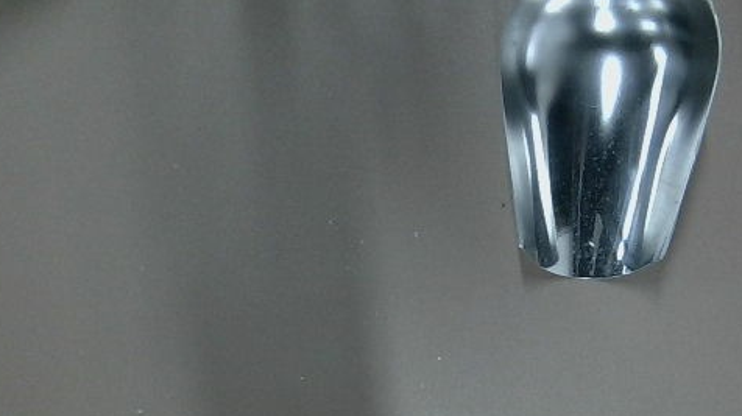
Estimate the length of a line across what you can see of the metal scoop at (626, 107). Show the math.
Actual size ≈ 9.2 cm
Endpoints: (505, 107), (708, 107)
Size in pixels = 708 − 505 = 203 px
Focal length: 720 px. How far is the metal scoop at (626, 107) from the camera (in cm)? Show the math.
Depth = focal length × actual size / size in pixels = 720 × 9.2 / 203 = 32.6 cm
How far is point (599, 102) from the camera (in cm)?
33.2
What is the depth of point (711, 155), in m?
0.354
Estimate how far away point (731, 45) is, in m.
0.350
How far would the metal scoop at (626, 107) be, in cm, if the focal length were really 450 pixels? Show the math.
Depth = focal length × actual size / size in pixels = 450 × 9.2 / 203 = 20.4 cm
